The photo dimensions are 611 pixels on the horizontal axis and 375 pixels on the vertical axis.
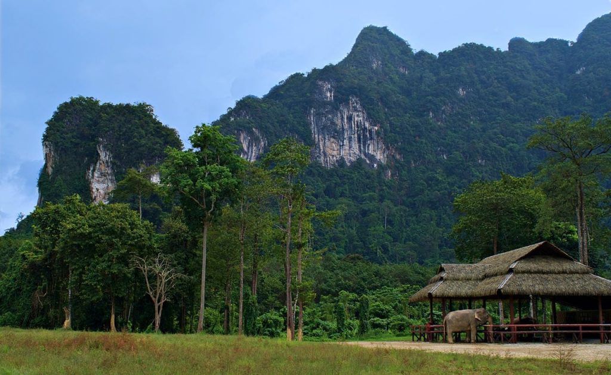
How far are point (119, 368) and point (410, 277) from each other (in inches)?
2076

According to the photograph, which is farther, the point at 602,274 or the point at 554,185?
the point at 602,274

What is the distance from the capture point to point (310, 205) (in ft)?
100

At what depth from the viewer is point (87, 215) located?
28812 mm

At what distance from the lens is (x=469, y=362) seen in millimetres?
13641

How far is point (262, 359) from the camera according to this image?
13.6 m

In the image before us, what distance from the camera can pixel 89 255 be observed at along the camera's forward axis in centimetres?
2812

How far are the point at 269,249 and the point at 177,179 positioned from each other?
7.32 metres

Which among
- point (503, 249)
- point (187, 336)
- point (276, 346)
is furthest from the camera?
point (503, 249)

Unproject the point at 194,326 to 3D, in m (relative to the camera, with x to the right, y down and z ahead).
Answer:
(-7.88, 9.88, 38.72)

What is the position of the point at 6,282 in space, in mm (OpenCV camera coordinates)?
(-21878, 6958, 39750)

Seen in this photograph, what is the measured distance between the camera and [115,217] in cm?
2881

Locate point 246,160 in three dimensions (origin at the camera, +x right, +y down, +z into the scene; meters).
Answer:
(-3.52, -1.61, 32.25)

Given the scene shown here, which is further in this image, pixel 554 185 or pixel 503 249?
pixel 503 249

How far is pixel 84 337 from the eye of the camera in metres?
16.5

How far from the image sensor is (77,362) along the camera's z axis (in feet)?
39.9

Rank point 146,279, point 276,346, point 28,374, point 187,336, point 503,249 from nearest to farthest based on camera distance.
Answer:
point 28,374 < point 276,346 < point 187,336 < point 146,279 < point 503,249

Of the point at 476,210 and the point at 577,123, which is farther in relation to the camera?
the point at 476,210

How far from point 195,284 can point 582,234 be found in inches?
837

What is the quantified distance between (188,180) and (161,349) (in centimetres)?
1427

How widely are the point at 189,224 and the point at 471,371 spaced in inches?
798

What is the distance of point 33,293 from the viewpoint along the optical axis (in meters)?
34.4

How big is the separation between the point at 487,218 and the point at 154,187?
34327mm
